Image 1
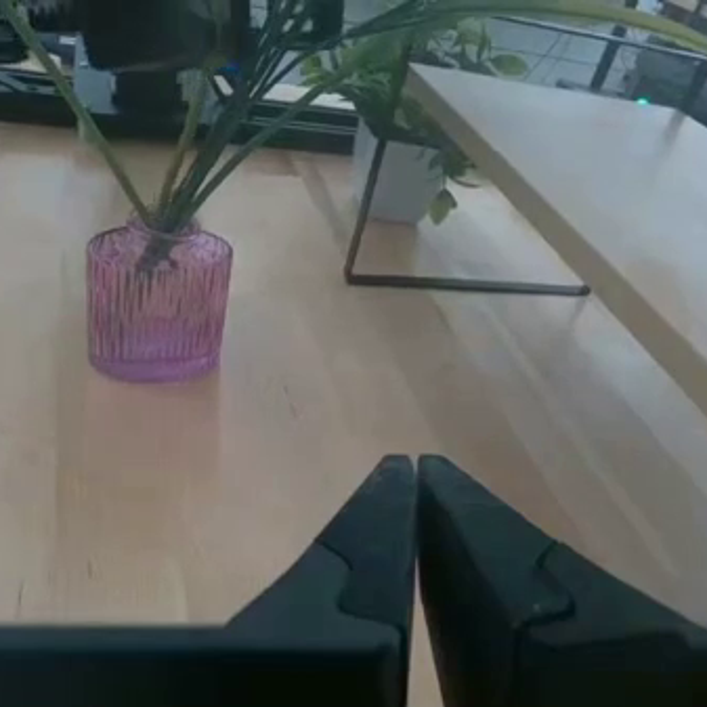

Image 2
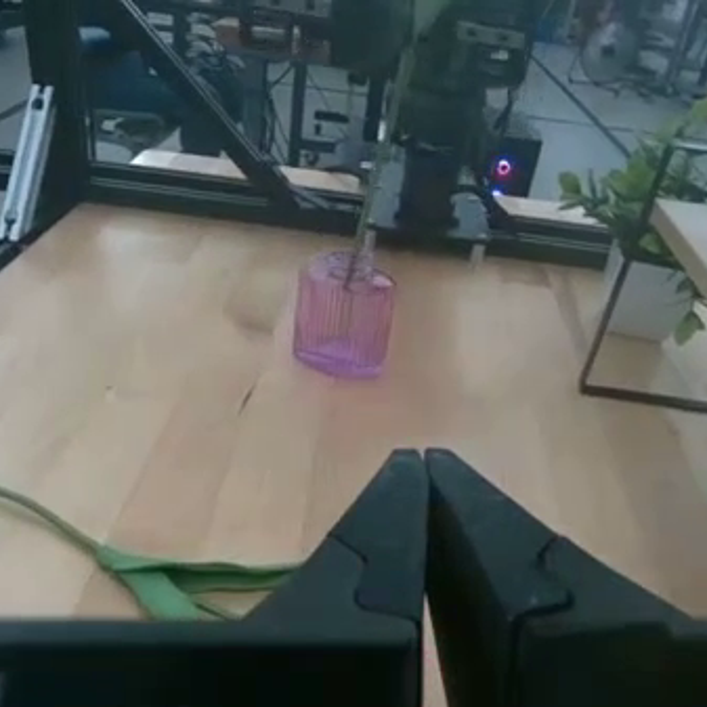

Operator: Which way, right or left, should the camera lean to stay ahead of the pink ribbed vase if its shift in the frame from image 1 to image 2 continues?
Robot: right
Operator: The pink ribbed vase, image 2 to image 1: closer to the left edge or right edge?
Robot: left edge
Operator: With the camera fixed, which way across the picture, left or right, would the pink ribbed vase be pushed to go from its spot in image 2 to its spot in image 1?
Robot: left
